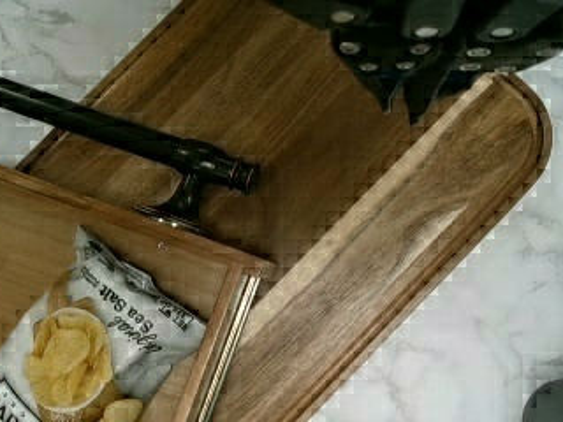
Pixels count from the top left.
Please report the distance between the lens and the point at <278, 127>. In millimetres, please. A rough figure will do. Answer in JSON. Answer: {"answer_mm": 441}
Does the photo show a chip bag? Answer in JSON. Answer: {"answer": true}
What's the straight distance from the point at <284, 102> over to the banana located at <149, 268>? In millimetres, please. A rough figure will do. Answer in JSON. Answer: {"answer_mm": null}
